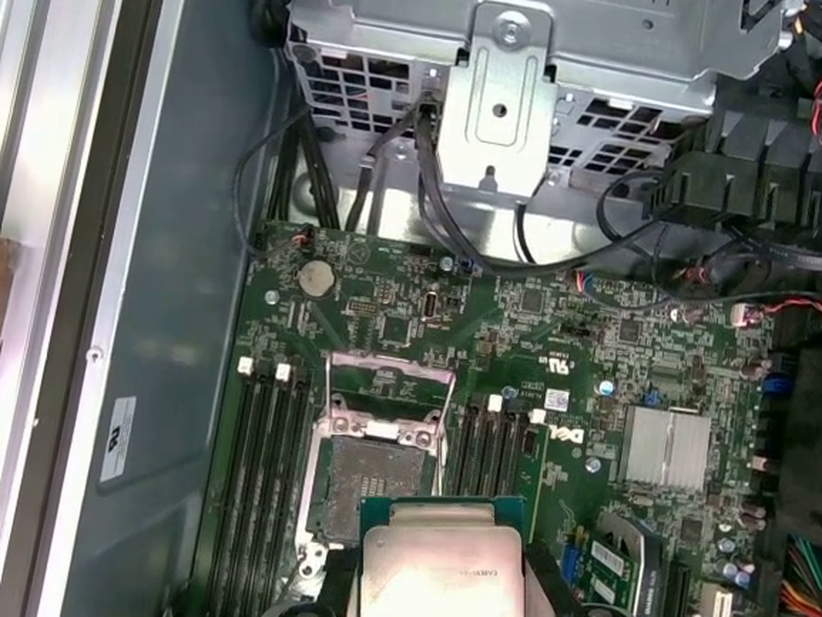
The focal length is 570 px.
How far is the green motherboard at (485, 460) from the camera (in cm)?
32.2
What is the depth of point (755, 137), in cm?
25.2
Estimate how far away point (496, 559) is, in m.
0.149
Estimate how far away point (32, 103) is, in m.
0.346
